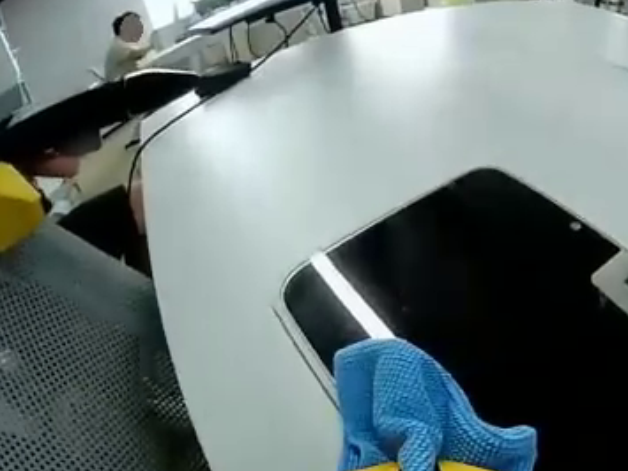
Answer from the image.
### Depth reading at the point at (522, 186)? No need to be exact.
about 0.20 m

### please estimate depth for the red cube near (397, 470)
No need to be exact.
not in view

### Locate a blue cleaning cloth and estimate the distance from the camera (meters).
(416, 406), 0.10 m

